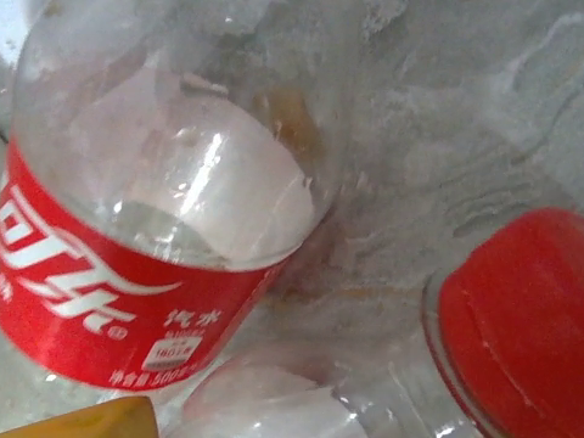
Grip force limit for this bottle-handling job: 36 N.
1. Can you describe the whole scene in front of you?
A clear plastic bottle with a red label and white Chinese lettering lies on the left, and another clear bottle with a red cap sits at the lower right. They rest on a grey, marble-patterned surface. Part of a yellow-orange object pokes in at the bottom left corner.
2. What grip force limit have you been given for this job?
36 N
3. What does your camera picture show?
It shows a close-up of clear plastic drink bottles, one with a red label and one with a red cap, on a grey marbled surface.
4. depth from camera for the spot at (327, 219)
[centimetres] Leave out the unit.
12.0
5. Compute the norm of the vector from the spot at (467, 38) to the spot at (260, 276). [centimetres] Leave out the unit.
6.1
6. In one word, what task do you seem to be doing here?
Grasping
7. Quick check: how far is the spot at (396, 99) from the point @ (563, 336)? [centimetres] Leave out the unit.
6.5
